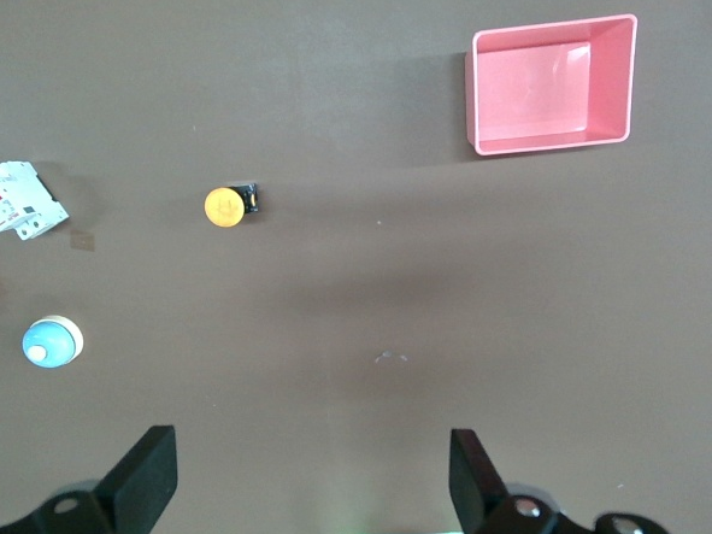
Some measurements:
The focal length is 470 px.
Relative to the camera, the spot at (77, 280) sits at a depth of 0.561 m.
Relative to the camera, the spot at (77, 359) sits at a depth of 0.592 m.
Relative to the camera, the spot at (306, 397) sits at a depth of 0.604 m.
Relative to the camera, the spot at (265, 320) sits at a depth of 0.574 m.
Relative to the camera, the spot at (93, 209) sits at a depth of 0.535 m.
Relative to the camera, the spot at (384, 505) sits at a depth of 0.653 m.
